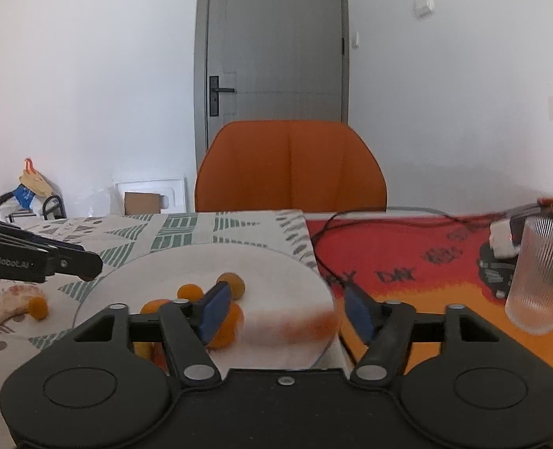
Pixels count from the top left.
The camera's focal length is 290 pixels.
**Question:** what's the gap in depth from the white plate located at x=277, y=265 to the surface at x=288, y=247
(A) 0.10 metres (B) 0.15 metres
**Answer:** A

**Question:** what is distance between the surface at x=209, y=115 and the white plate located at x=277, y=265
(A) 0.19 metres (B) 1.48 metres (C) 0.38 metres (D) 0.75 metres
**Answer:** B

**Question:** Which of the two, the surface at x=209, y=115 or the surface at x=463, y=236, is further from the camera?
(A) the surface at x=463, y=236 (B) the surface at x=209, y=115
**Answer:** B

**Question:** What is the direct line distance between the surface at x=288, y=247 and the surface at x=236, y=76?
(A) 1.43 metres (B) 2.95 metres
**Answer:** A

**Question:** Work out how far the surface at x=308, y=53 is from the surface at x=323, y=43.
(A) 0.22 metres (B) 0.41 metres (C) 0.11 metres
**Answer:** C

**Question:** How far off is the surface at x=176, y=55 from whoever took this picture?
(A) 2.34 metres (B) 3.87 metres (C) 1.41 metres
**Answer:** C

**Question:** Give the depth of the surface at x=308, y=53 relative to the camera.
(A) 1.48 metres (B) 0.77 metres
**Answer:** A

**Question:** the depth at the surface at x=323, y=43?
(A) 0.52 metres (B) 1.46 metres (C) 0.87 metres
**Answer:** B

